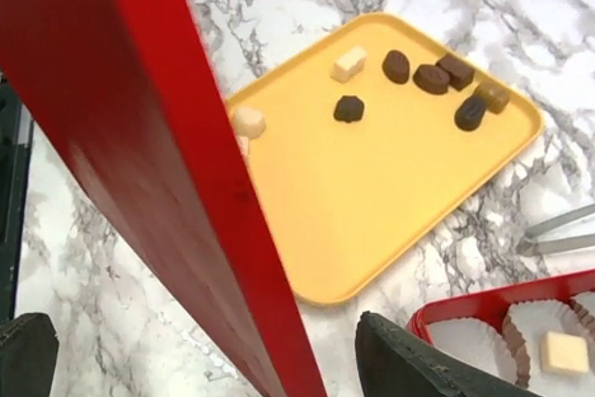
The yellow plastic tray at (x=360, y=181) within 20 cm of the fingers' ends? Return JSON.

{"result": false}

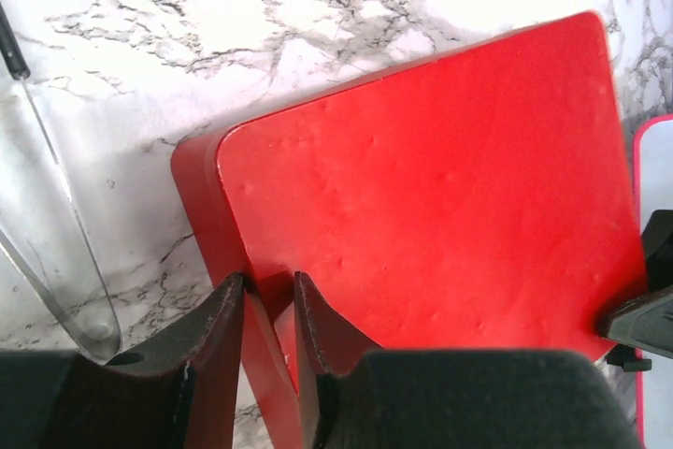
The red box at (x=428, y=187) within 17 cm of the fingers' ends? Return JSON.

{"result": true}

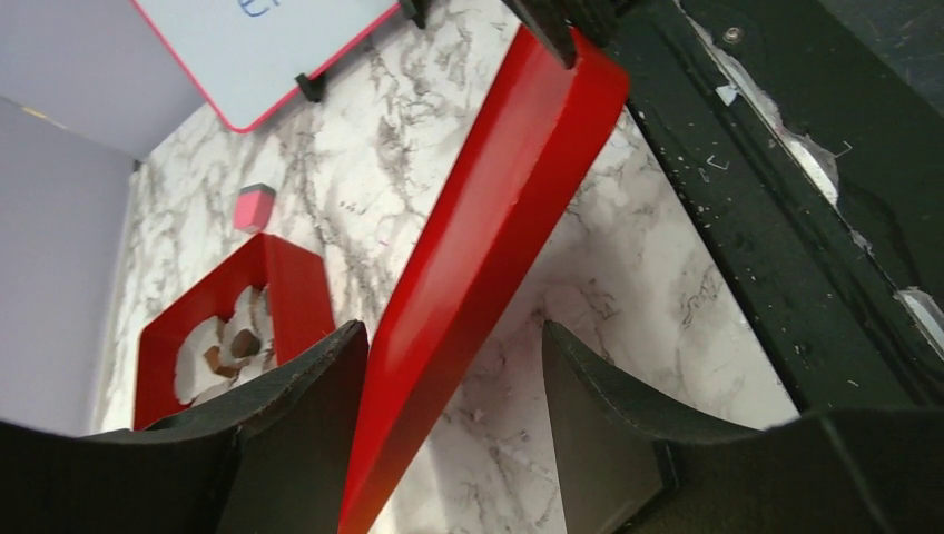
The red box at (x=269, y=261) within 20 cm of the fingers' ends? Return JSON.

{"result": false}

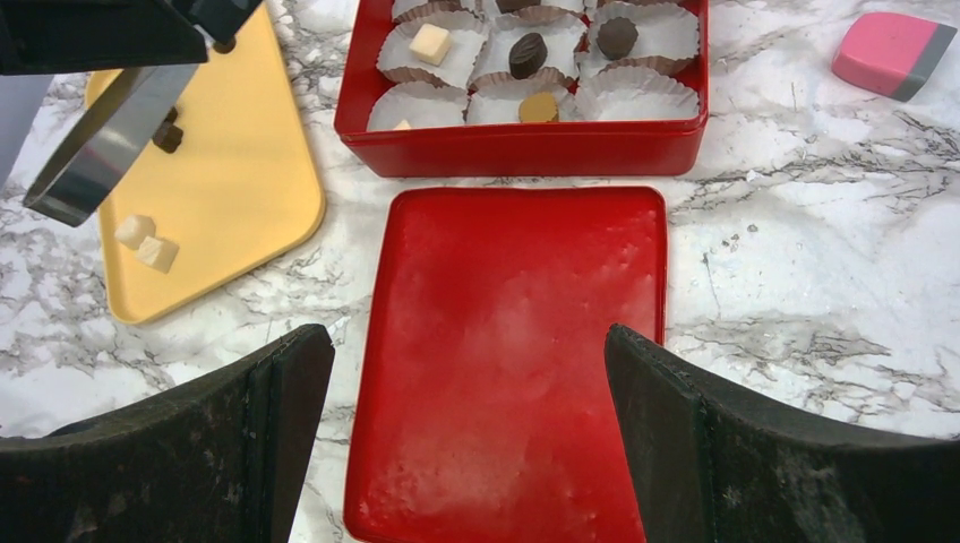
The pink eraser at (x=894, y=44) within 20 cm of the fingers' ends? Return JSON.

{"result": false}

